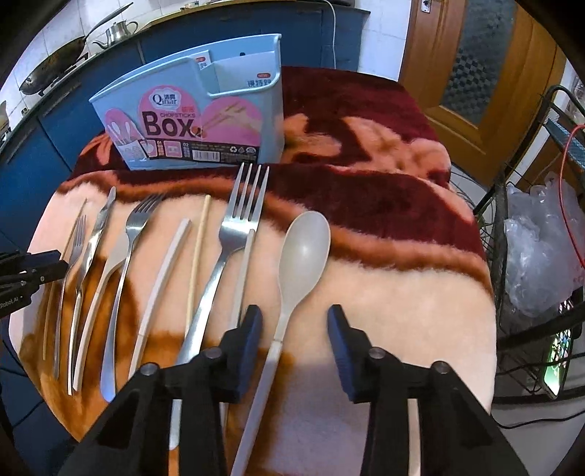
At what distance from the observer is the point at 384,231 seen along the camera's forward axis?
14.6 cm

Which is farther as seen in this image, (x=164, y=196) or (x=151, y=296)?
(x=164, y=196)

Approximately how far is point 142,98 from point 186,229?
12.1 cm

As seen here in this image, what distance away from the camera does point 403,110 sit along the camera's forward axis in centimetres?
23.7

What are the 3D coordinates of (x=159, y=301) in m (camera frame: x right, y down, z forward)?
(-0.089, 0.031, 0.128)

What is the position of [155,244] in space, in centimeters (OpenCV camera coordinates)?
(-10.5, -0.8, 14.8)

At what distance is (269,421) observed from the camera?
9.6 cm

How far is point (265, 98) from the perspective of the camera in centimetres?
13.3

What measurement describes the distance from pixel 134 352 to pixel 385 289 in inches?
6.53

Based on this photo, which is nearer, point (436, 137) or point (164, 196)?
point (164, 196)

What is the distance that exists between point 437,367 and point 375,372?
2.6 cm

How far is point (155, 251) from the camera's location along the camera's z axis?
0.14 meters

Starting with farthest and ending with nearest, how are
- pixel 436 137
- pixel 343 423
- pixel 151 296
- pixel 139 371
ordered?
pixel 436 137, pixel 151 296, pixel 343 423, pixel 139 371

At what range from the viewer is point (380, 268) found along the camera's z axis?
0.441 ft

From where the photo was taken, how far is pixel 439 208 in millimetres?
155

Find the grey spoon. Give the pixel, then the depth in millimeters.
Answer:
(301, 252), 132 millimeters

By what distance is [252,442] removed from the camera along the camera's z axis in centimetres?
8.6

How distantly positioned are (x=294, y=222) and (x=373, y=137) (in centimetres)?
14.5
